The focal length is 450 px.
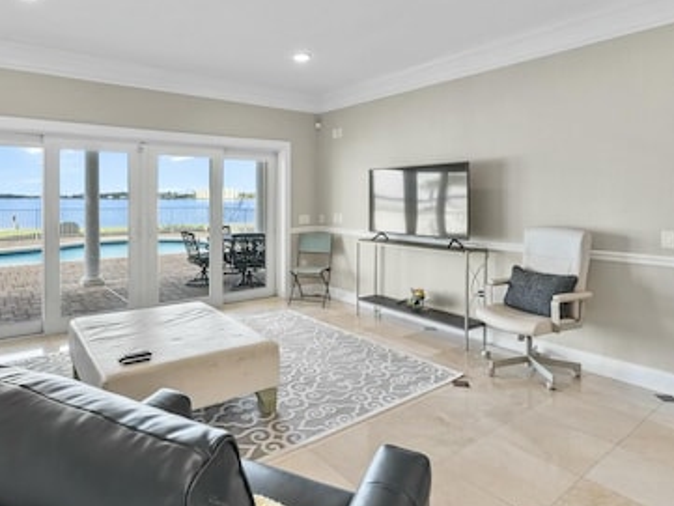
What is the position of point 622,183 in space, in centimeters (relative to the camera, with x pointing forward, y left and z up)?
(361, -210, 55)

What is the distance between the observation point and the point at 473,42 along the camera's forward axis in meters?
4.03

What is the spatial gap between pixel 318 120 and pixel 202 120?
1.79 meters

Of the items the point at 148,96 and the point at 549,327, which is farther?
the point at 148,96

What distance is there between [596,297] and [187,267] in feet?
13.8

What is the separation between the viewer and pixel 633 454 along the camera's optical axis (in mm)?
2718

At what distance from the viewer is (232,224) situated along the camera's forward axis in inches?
221

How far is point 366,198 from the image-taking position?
5.62 metres

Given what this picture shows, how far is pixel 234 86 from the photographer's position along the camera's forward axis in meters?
5.11

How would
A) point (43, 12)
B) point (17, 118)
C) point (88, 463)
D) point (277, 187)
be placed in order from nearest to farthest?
point (88, 463) < point (43, 12) < point (17, 118) < point (277, 187)

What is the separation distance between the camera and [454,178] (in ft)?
14.4

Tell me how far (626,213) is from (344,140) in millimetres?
3247

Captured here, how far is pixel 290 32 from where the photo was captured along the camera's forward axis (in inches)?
143

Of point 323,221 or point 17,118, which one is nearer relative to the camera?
point 17,118

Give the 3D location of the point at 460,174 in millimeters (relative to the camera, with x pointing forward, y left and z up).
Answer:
(4335, -1119, 773)

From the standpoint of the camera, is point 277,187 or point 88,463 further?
point 277,187

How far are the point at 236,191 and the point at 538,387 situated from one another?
12.6 feet

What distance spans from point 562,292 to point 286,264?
11.1 ft

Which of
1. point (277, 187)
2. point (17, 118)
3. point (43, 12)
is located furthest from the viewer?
point (277, 187)

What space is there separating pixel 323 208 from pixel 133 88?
2.95m

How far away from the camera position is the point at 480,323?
14.1 feet

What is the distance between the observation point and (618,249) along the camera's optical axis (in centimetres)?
369

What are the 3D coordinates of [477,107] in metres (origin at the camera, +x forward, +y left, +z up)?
(4.40, -1.31, 1.44)
